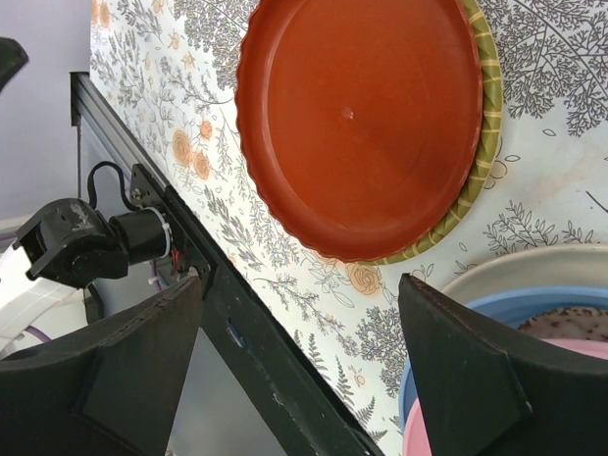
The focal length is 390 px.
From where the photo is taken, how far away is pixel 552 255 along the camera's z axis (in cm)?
17.8

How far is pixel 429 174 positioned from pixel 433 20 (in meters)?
0.07

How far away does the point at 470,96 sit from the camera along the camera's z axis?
18.0 centimetres

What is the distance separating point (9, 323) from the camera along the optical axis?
382mm

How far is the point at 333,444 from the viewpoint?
35.4 centimetres

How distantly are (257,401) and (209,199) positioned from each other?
23.3cm

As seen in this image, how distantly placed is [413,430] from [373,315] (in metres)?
0.09

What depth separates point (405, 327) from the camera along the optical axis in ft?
0.45

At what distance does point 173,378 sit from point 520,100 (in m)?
0.19

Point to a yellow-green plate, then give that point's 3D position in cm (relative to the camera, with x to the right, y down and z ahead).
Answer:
(489,124), at (8.4, -4.7, 17.3)

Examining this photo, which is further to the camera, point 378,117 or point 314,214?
point 314,214

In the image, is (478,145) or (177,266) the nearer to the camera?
(478,145)

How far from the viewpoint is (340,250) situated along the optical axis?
246mm

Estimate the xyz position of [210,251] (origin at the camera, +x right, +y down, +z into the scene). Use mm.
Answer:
(-106, 27, 437)

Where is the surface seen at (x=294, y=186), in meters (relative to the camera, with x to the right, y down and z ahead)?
(-0.007, -0.030, 0.278)

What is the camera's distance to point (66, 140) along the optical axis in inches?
25.69

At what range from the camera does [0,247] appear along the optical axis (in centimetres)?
67.2

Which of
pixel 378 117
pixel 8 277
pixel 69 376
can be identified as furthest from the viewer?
pixel 8 277
